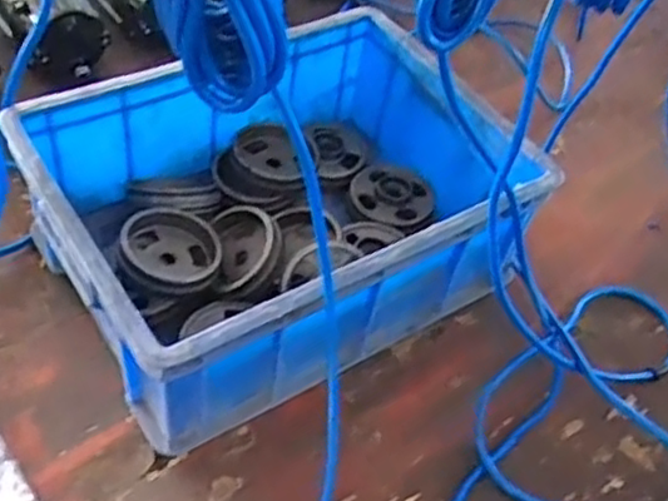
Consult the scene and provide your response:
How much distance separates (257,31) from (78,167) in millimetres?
424

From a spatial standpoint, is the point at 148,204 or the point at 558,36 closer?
the point at 148,204

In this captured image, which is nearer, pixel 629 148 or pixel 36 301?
pixel 36 301

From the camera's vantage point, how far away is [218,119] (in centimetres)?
80.9

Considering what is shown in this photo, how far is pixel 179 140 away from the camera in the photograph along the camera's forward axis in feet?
2.59

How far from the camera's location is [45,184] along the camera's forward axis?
24.61 inches

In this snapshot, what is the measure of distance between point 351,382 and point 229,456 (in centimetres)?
12.5

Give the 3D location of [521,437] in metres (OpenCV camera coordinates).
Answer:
(0.165, 0.165, 0.694)

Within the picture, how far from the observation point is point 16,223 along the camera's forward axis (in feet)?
2.50

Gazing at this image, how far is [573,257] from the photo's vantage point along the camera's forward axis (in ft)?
2.87

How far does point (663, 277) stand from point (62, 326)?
60.9 centimetres

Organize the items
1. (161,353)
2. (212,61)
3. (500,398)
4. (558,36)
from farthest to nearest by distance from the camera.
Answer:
(558,36) > (500,398) > (161,353) > (212,61)

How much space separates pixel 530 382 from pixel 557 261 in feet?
0.69

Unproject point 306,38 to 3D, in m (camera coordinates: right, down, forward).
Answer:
(-0.028, -0.216, 0.805)

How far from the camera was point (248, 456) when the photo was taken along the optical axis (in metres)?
0.66

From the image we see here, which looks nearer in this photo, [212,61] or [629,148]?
[212,61]

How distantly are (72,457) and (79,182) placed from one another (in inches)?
10.25

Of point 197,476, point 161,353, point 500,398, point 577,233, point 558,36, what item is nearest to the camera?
point 161,353

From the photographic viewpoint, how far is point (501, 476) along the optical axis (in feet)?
2.11

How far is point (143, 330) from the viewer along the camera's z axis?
53.6 centimetres

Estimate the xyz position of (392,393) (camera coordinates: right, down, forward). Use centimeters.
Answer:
(5.2, 12.6, 69.2)

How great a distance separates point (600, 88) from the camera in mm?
975

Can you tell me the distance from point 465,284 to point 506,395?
0.10 metres
